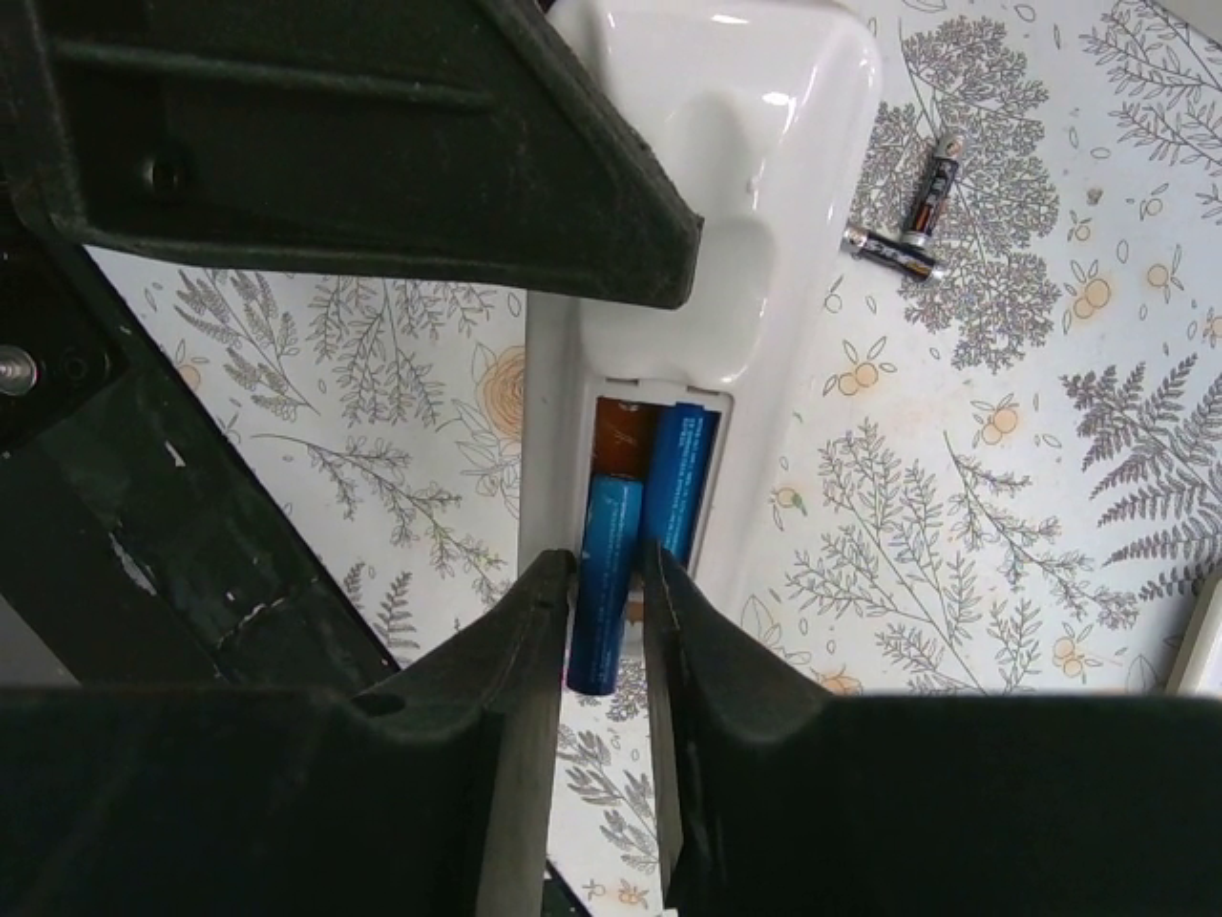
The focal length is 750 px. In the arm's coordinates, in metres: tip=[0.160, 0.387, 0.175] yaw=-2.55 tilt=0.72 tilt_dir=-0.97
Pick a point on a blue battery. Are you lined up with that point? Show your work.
Blue battery: pixel (613, 514)
Where the gripper would land if lowered straight down: (604, 563)
Error right in the image: about 0.002 m
Error up in the image: about 0.012 m
Image right, in the arm's axes = (cos(yaw), sin(yaw)) = (cos(-2.55), sin(-2.55)) = (-0.830, -0.558)
Image up, in the arm's axes = (-sin(yaw), cos(yaw)) = (0.558, -0.830)
Move = error right * image right + error up * image up = 0.002 * (-0.830, -0.558) + 0.012 * (0.558, -0.830) = (0.005, -0.011) m
Target = tip + move = (0.160, 0.387) + (0.005, -0.011) = (0.165, 0.376) m
Length of the move = sqrt(0.005^2 + (-0.011)^2) = 0.012 m
Lined up (within 0.02 m)? 0.012 < 0.02, so yes
